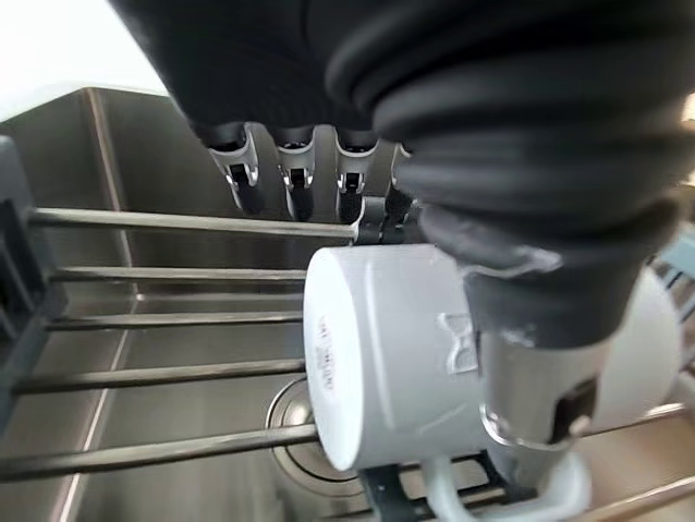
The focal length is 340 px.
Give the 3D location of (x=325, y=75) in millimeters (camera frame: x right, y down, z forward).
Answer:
(-4, -36, 68)

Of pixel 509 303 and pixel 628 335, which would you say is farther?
pixel 628 335

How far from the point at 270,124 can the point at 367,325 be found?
62mm

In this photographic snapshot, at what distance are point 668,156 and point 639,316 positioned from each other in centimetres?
9.2

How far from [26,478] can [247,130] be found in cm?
14.5

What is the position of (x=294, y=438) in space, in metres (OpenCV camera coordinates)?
(-0.022, 0.074, 0.138)

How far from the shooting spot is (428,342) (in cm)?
9.8

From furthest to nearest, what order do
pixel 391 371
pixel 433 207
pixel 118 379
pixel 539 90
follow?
pixel 118 379, pixel 391 371, pixel 433 207, pixel 539 90

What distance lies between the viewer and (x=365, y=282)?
11.0 cm

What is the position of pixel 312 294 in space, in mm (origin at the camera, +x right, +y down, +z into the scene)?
(-16, 15, 149)

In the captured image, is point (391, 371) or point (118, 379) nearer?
point (391, 371)

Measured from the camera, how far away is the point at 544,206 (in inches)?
1.90

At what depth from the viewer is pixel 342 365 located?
0.112 meters

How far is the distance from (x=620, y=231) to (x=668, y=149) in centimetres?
1.2

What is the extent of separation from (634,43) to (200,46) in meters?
0.068

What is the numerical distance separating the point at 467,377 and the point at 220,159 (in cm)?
12.1

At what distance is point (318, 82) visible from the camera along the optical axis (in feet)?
0.249

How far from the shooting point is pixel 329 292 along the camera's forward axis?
0.126 m

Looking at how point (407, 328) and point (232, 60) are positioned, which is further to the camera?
point (407, 328)

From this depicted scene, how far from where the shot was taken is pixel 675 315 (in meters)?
0.115

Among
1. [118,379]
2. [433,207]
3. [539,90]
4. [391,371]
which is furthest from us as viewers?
[118,379]

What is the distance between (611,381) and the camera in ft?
0.359

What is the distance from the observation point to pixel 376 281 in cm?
11.0
